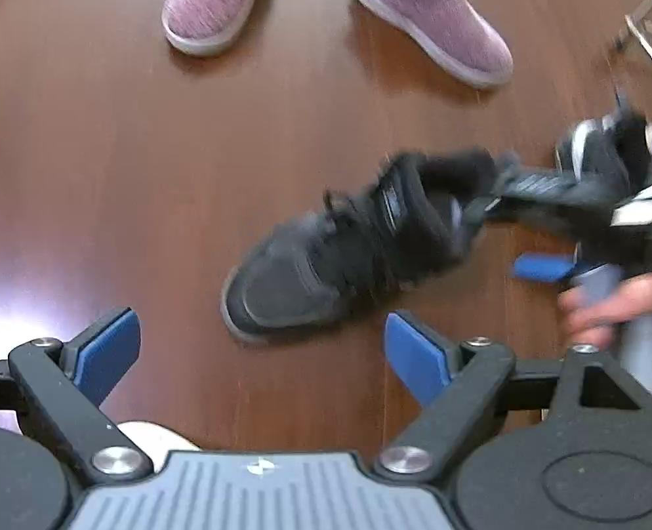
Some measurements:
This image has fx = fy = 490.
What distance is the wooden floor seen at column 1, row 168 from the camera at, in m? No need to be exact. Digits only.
0.45

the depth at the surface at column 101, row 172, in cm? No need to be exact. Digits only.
47

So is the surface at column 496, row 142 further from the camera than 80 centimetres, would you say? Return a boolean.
false

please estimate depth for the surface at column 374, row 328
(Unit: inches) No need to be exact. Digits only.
19

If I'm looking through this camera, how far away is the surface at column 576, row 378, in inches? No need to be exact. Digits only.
3

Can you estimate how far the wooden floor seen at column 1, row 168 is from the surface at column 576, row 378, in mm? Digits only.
559

